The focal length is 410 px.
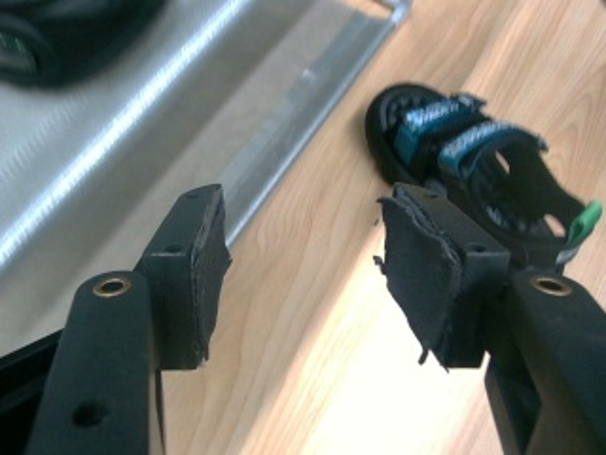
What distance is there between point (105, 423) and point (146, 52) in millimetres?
384

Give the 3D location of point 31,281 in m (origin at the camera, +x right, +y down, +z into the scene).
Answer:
(-0.198, 0.039, 0.287)

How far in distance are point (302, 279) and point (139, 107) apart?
20.3cm

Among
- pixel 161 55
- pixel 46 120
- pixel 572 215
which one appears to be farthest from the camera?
pixel 161 55

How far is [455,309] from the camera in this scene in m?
0.083

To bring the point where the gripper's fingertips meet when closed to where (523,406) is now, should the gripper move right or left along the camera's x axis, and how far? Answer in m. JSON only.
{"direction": "right", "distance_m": 0.038}

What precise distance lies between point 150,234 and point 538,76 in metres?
0.372

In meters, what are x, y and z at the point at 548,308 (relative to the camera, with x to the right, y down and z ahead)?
(0.040, 0.013, 0.069)

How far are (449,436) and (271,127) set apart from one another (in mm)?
264

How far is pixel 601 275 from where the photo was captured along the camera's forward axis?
1.064 feet

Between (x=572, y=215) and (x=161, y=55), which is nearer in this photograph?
(x=572, y=215)

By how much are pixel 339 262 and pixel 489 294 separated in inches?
9.07

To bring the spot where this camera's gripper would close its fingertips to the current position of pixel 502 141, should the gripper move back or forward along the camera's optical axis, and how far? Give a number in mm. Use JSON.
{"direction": "forward", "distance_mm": 146}

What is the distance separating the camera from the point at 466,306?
0.272 feet

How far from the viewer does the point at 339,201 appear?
330 millimetres

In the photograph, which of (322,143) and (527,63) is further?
(527,63)

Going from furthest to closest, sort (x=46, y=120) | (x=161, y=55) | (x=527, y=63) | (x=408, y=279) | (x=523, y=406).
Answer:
1. (x=527, y=63)
2. (x=161, y=55)
3. (x=46, y=120)
4. (x=408, y=279)
5. (x=523, y=406)

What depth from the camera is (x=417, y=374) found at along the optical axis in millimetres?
288

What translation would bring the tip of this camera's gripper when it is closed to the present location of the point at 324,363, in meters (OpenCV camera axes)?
(0.016, 0.098, 0.178)

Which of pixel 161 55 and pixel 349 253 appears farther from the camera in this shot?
pixel 161 55

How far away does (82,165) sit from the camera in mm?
321

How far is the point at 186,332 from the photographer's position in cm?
8.3

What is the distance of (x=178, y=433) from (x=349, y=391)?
0.379 ft

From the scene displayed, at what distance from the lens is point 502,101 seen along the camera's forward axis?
0.377m

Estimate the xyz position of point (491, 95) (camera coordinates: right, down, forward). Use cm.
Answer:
(16.9, -11.8, 37.8)

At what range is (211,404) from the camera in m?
0.270

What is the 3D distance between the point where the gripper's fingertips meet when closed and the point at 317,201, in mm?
221
